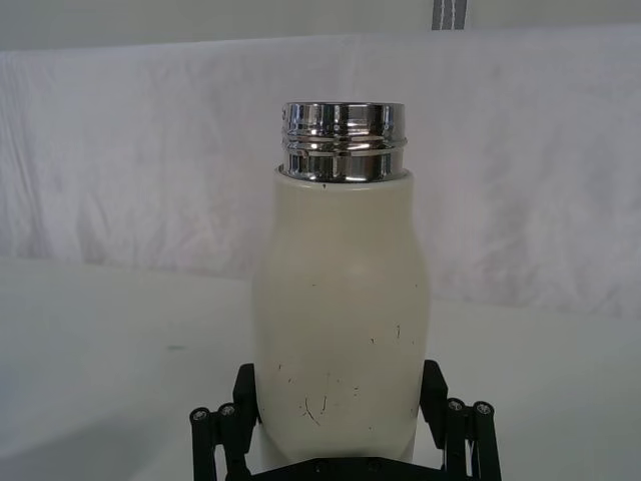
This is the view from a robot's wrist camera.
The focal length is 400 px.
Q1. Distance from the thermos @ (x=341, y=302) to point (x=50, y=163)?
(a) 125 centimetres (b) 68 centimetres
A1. b

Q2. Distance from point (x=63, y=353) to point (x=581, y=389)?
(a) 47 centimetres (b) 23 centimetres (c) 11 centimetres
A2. a

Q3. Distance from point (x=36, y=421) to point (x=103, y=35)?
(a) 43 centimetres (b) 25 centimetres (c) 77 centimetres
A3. c

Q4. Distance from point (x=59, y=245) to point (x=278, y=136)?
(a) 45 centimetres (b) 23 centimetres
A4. a

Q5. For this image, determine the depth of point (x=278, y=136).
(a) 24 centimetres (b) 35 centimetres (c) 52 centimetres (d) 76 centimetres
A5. c

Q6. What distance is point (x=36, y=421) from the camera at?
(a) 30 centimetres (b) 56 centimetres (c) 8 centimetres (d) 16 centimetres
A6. a

